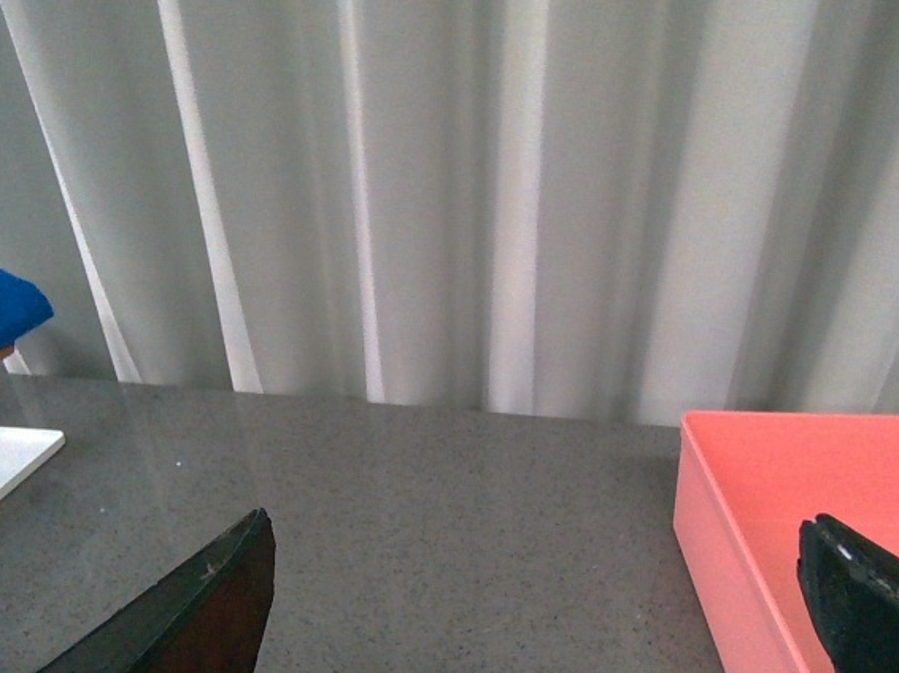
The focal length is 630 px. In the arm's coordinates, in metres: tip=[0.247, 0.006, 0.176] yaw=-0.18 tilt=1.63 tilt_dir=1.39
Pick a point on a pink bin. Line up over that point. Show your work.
Pink bin: at (747, 596)
Spot straight below the gripper: below the image
Error right in the image ≈ 0.145 m
Error up in the image ≈ 0.189 m
Image right, in the arm's axes = (cos(yaw), sin(yaw)) = (cos(-0.18), sin(-0.18)) = (0.984, -0.179)
Image up, in the arm's axes = (-sin(yaw), cos(yaw)) = (0.179, 0.984)
Move = error right × image right + error up × image up = 0.145 × (0.984, -0.179) + 0.189 × (0.179, 0.984) = (0.177, 0.160) m
Goal = tip + move = (0.247, 0.006) + (0.177, 0.160) = (0.424, 0.166) m
Length of the move = √(0.177² + 0.160²) = 0.239 m
Lined up before the move (within 0.02 m)? 0.239 ≥ 0.02, so no
